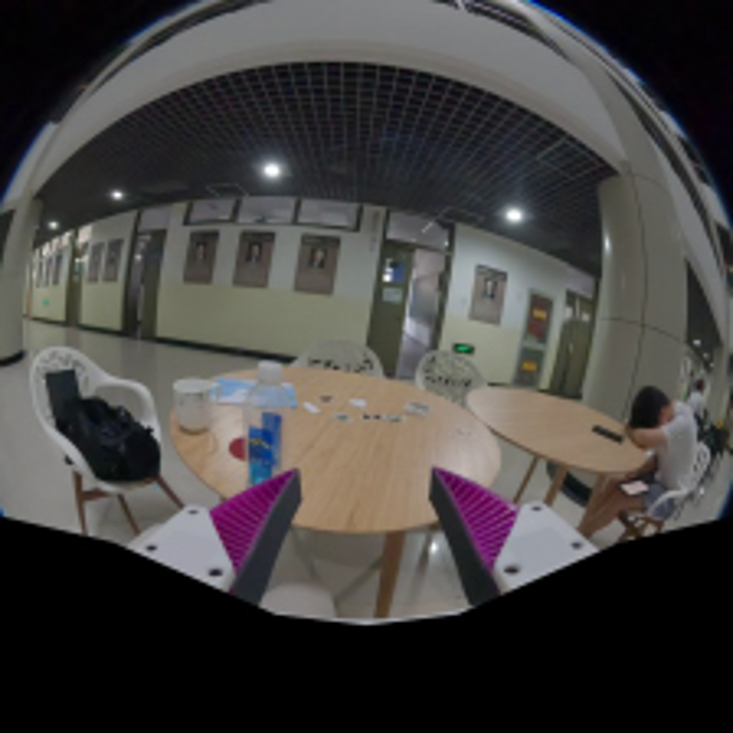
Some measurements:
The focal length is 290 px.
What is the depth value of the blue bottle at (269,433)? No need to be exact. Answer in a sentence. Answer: The depth is 0.35 meters.
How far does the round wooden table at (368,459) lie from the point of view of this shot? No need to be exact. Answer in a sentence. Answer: The camera is 0.56 meters from the round wooden table at (368,459).
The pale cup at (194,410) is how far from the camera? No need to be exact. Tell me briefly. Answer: Approximately 0.50 meters.
